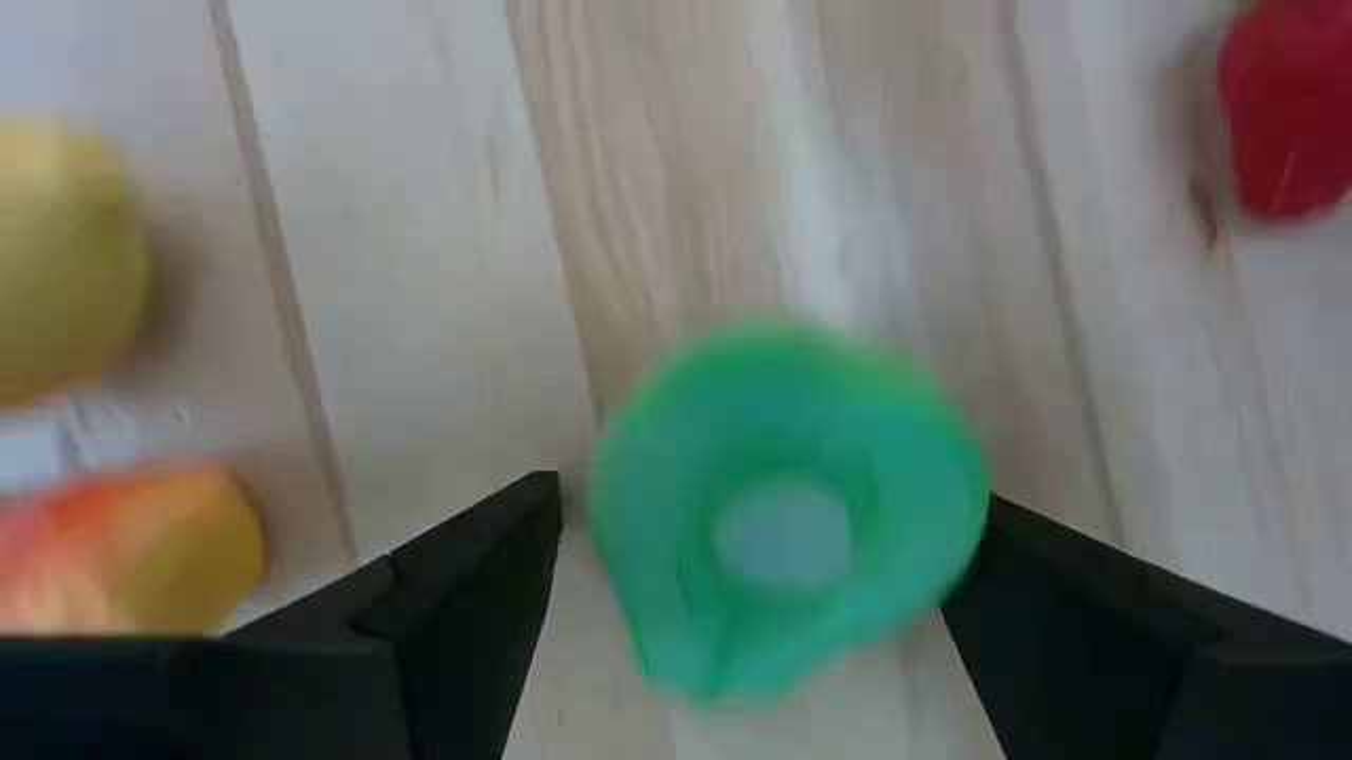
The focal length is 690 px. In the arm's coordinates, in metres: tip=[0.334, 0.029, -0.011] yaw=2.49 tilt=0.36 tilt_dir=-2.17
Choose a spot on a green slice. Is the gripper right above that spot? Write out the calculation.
Green slice: pixel (791, 495)
Spot straight below the gripper: (743, 498)
Gap right in the image: about 0.004 m
Gap up in the image: about 0.005 m
Image right, in the arm's axes = (cos(yaw), sin(yaw)) = (cos(2.49), sin(2.49)) = (-0.795, 0.606)
Image up, in the arm's axes = (-sin(yaw), cos(yaw)) = (-0.606, -0.795)
Move = gap right * image right + gap up * image up = 0.004 * (-0.795, 0.606) + 0.005 * (-0.606, -0.795) = (-0.006, -0.002) m
Goal = tip + move = (0.334, 0.029) + (-0.006, -0.002) = (0.328, 0.027) m
Distance to move = sqrt((-0.006)^2 + (-0.002)^2) = 0.006 m
Lined up (within 0.02 m)? 0.006 < 0.02, so yes
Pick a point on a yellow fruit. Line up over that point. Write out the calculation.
Yellow fruit: pixel (72, 233)
Spot straight below the gripper: (743, 498)
Gap right in the image: about -0.087 m
Gap up in the image: about 0.037 m
Image right, in the arm's axes = (cos(yaw), sin(yaw)) = (cos(2.49), sin(2.49)) = (-0.795, 0.606)
Image up, in the arm's axes = (-sin(yaw), cos(yaw)) = (-0.606, -0.795)
Move = gap right * image right + gap up * image up = -0.087 * (-0.795, 0.606) + 0.037 * (-0.606, -0.795) = (0.047, -0.082) m
Goal = tip + move = (0.334, 0.029) + (0.047, -0.082) = (0.381, -0.053) m
Distance to move = sqrt(0.047^2 + (-0.082)^2) = 0.095 m
Lined up before moving (within 0.02 m)? 0.095 >= 0.02, so no
